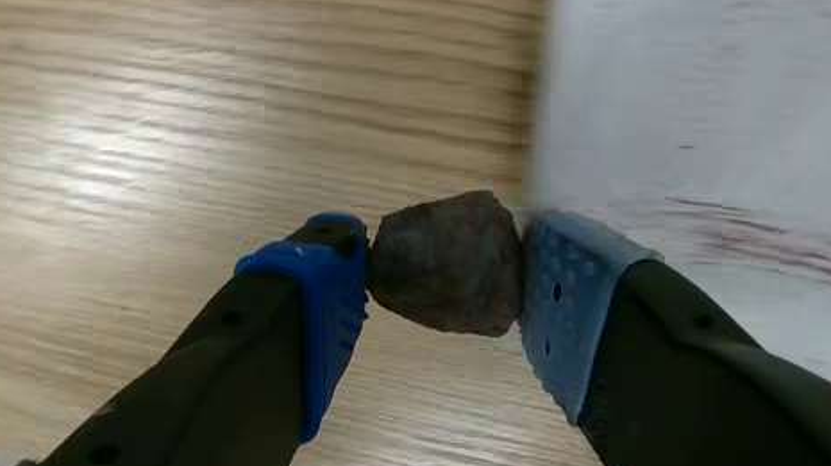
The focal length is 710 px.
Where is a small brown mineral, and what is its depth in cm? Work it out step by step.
Position in the image: (445, 256)
Endpoints: (370, 256), (522, 265)
Apparent size = sqrt((522 - 370)^2 + (265 - 256)^2) = 152 px
Real size: about 2.9 cm
Depth = focal length * real size / apparent size = 710 * 2.9 / 152 = 13.5 cm
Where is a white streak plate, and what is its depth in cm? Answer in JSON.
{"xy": [756, 77], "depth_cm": 9.4}
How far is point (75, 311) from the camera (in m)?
0.179
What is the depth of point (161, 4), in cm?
12.9
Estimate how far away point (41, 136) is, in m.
0.153
